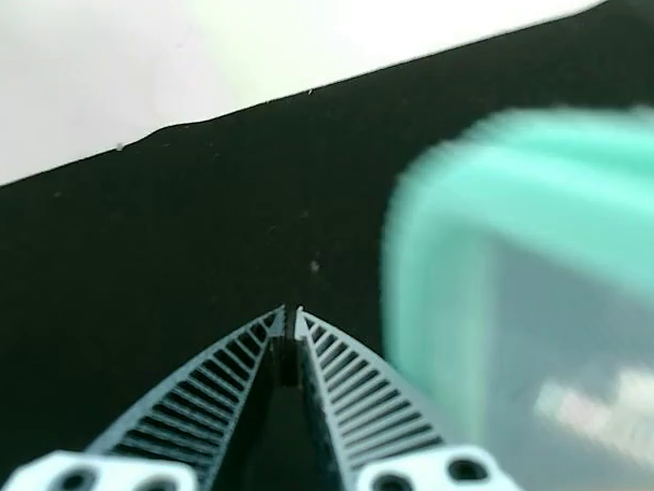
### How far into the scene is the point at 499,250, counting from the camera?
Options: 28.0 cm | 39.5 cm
28.0 cm

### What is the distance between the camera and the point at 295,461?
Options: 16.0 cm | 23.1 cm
23.1 cm

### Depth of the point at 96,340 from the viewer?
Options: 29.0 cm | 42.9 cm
29.0 cm

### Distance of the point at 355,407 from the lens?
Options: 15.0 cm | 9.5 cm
9.5 cm

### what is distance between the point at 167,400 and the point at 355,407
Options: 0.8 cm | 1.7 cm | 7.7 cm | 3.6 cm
3.6 cm

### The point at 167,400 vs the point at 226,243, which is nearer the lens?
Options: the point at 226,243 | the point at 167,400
the point at 167,400

